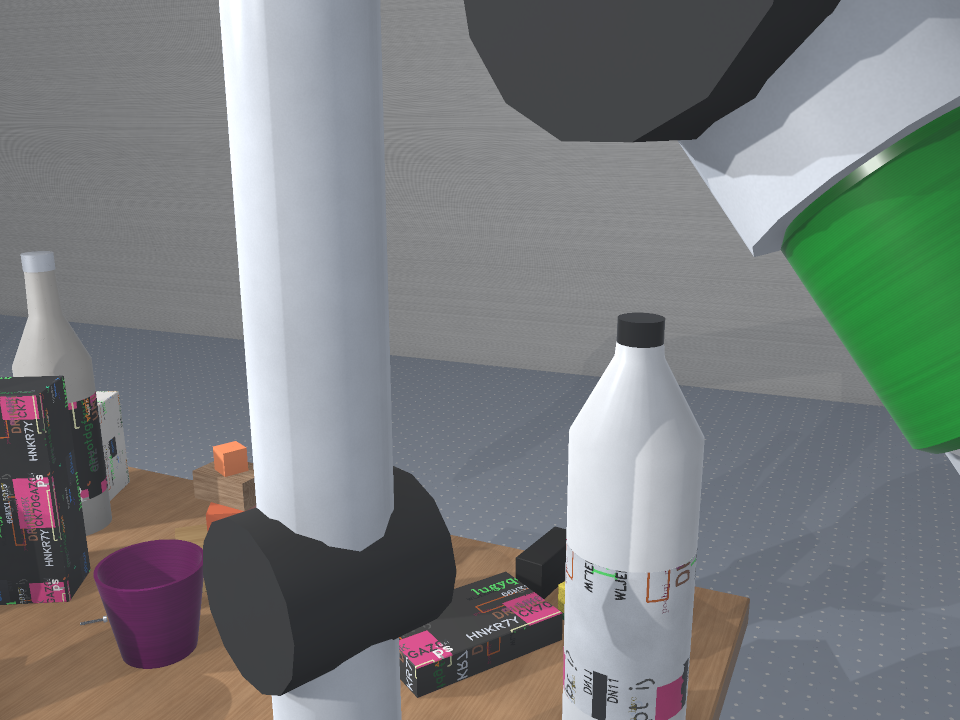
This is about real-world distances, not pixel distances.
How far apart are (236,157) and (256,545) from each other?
186 millimetres

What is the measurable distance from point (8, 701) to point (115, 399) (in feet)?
1.406

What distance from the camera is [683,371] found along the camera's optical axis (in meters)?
3.730

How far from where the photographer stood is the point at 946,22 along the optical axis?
18.3 cm

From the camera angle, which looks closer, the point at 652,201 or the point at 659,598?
the point at 659,598

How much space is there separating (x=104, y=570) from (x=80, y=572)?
14.0 cm

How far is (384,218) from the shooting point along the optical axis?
432 millimetres

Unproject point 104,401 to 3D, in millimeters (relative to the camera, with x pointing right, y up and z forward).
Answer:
(-433, -48, 1020)

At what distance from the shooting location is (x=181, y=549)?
30.30 inches

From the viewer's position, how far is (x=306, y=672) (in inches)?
17.22

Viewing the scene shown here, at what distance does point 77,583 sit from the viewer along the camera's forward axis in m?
0.843

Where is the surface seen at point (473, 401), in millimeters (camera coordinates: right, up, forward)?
(-26, -167, 3553)

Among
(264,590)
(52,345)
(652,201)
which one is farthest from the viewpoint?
(652,201)

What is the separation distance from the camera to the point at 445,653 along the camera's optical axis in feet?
2.283

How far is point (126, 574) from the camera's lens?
2.487 ft

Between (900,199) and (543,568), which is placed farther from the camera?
(543,568)

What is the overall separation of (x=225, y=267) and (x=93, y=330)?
2.927 feet
